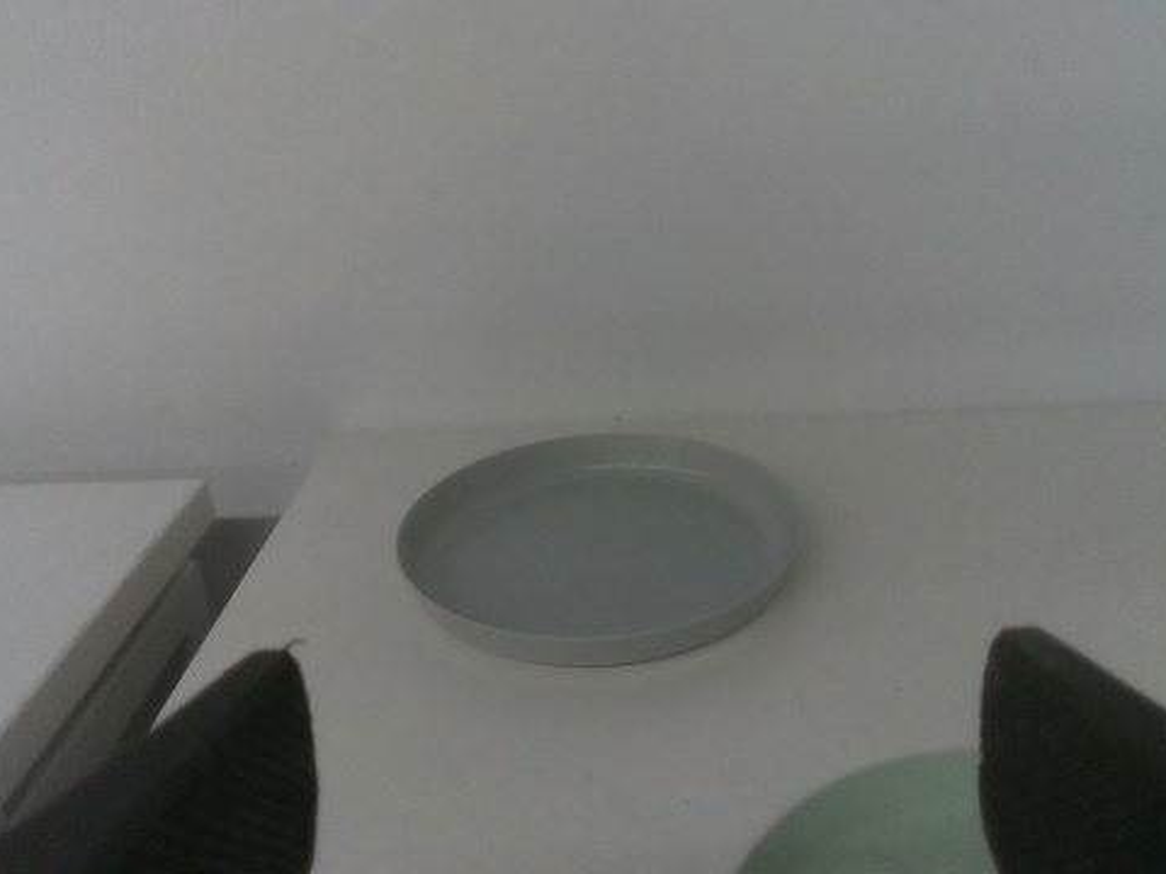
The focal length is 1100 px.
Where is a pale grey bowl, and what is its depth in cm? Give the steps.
Pixel: (598, 545)
Edges: (397, 551), (800, 551)
Span in the image = 800 - 397 = 403 px
Actual span ≈ 18.4 cm
Distance from the camera = focal length * actual span / span in the image = 1100 * 18.4 / 403 = 50.2 cm
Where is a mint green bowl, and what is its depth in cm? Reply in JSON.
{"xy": [868, 824], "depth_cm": 35.8}
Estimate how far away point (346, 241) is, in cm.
61.2
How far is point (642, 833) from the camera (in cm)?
36.0
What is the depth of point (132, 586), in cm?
53.3
